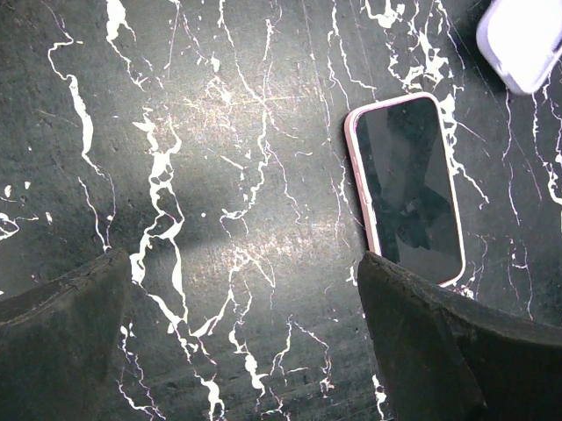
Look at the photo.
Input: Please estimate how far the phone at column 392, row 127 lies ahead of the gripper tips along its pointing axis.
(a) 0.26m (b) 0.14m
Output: (b)
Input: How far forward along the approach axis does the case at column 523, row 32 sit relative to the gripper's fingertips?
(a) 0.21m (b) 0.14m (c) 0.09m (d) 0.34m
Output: (a)
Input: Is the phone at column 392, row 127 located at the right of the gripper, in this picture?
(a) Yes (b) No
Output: (a)
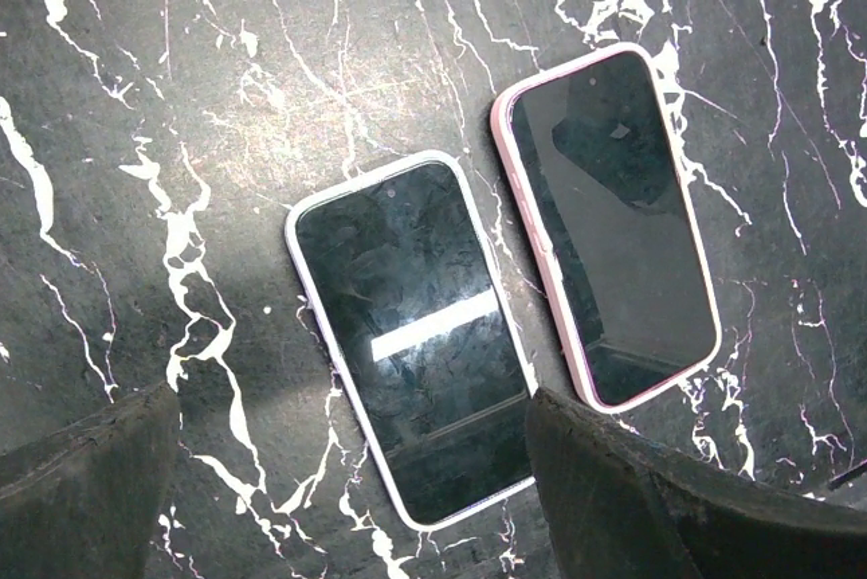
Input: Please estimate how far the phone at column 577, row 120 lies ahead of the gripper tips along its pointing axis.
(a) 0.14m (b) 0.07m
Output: (a)
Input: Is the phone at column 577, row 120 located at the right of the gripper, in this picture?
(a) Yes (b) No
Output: (a)
